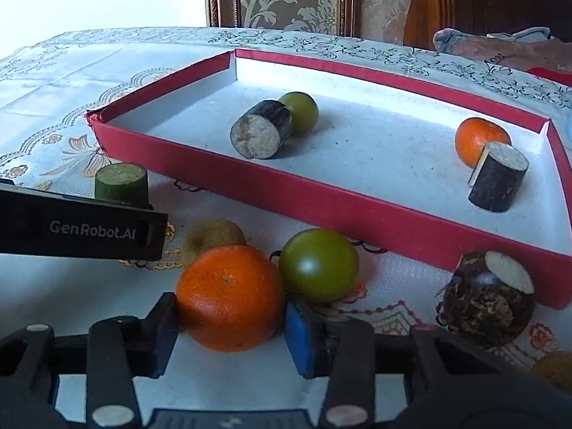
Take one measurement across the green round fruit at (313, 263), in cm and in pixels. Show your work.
Physical size ≈ 3.3 cm
Opposite edges: (281, 251), (355, 279)
Size in pixels = √((355 − 281)² + (279 − 251)²) = 79 px
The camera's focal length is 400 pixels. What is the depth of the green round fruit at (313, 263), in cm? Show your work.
Depth = focal length × physical size / size in pixels = 400 × 3.3 / 79 = 16.7 cm
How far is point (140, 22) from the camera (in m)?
0.87
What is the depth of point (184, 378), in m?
0.14
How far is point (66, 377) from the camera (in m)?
0.14
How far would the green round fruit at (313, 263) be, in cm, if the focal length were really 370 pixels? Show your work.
Depth = focal length × physical size / size in pixels = 370 × 3.3 / 79 = 15.5 cm
